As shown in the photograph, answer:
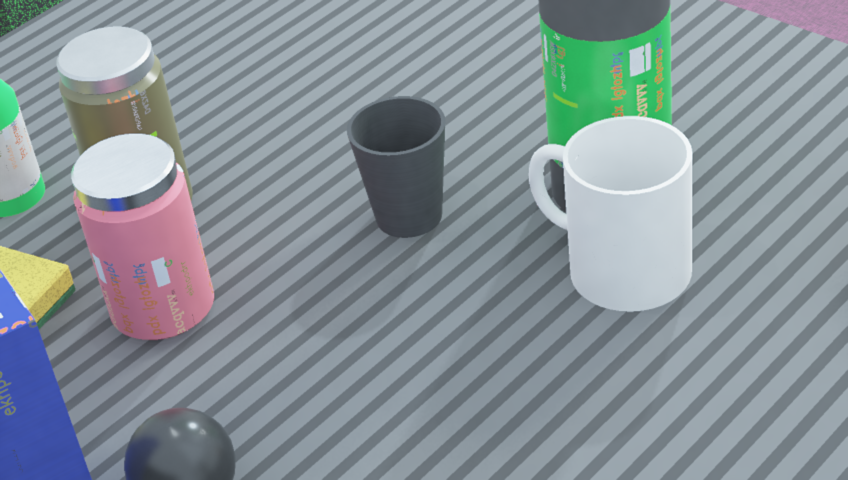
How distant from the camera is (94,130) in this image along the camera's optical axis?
1.142 metres

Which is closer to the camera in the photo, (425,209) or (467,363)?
(467,363)

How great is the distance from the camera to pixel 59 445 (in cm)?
94.6

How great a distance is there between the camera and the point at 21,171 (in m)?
1.226

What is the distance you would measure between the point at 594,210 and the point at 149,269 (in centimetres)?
29.4

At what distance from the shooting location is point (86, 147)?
3.803ft

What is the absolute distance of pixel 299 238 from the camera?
1184 mm

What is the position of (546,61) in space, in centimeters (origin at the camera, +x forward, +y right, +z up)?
(110.5, 8.3, 12.1)

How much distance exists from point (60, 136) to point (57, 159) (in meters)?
0.031

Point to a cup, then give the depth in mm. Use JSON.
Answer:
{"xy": [404, 174], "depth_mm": 1124}

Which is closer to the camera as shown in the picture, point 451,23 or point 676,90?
point 676,90

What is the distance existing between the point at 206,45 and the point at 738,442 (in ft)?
2.062

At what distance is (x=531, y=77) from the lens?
51.52 inches

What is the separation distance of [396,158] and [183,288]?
0.556 feet

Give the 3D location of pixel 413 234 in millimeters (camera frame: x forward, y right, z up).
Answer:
(1169, -8, 4)

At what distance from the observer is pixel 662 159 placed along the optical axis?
3.586 feet

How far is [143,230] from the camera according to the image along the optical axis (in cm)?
104.8

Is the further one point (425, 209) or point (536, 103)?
point (536, 103)
